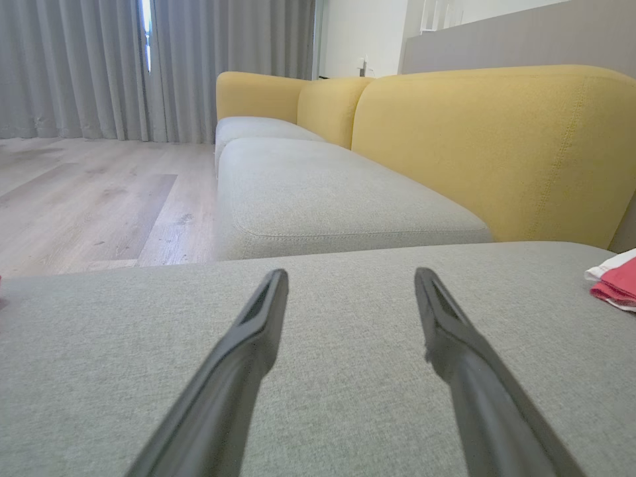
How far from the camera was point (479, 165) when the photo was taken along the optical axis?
777 mm

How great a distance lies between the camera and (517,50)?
3.359ft

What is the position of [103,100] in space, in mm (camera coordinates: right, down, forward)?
(-1930, -1249, 3107)

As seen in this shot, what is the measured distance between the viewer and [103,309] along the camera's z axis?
262mm

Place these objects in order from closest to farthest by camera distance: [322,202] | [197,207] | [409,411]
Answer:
[409,411] → [322,202] → [197,207]

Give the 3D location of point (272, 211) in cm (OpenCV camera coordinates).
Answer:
(-8.0, -4.8, 59.9)

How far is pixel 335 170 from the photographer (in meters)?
0.893

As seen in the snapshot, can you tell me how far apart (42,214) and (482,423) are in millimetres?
1816

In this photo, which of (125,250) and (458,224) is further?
(125,250)

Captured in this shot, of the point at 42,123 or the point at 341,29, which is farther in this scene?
the point at 42,123

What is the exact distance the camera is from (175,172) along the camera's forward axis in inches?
88.06

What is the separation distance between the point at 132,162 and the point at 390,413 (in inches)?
106.01

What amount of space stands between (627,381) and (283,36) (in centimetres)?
376.6

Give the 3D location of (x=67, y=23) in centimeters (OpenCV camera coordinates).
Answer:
(-208.2, -179.4, 284.6)

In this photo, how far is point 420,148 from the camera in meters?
1.031

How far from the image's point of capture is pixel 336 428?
0.550 feet

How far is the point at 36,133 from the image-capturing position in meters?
3.054

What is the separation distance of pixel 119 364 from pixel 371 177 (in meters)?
0.760

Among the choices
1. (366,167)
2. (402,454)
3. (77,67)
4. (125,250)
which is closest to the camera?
(402,454)

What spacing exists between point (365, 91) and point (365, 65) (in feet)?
2.689

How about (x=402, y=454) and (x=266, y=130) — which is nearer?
(x=402, y=454)

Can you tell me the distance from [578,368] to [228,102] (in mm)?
2793

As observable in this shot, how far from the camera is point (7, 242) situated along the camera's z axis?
119.0 cm
